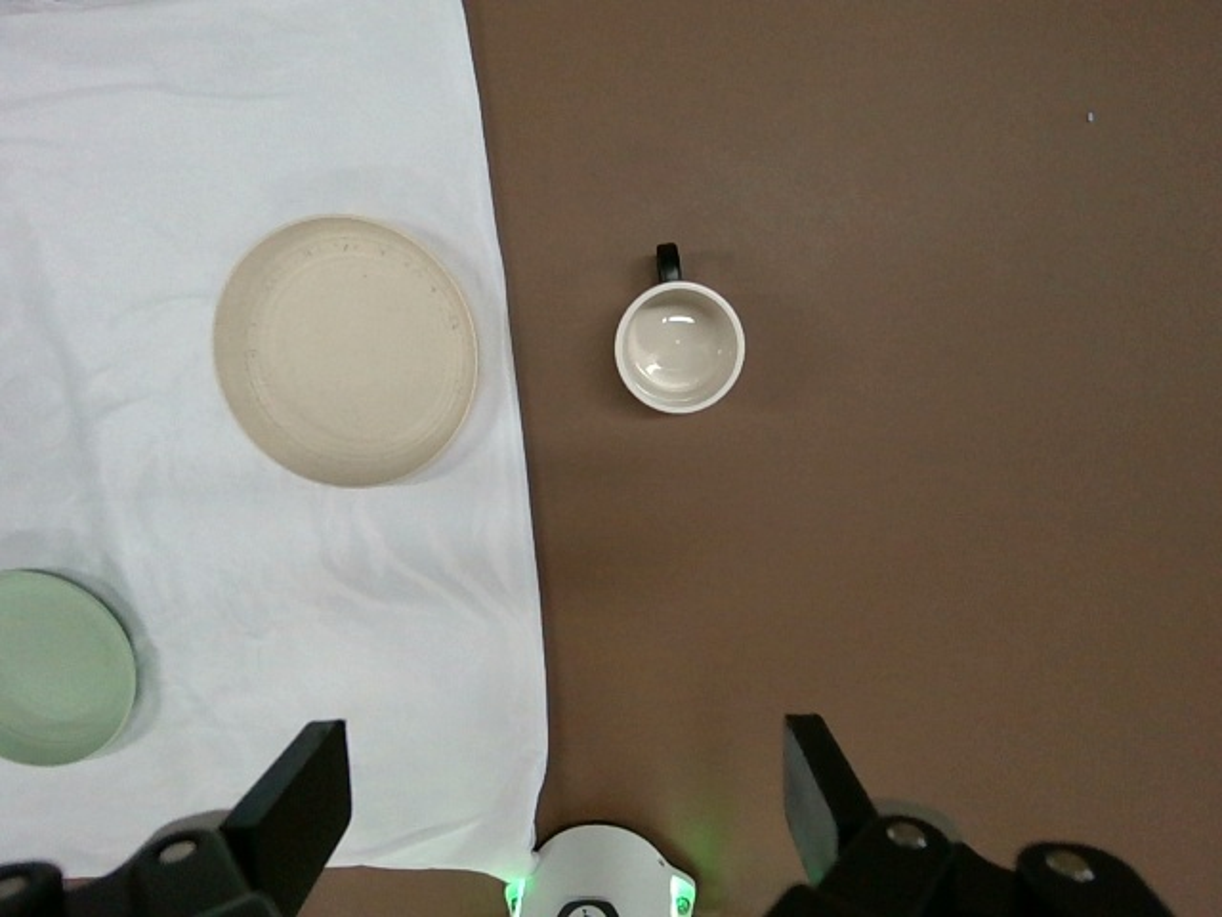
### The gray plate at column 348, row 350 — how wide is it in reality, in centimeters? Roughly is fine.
23 cm

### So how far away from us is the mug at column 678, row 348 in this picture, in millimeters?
622 mm

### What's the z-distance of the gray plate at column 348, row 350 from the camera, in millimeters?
640 mm

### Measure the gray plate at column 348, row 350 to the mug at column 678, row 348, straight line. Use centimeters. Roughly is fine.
29 cm

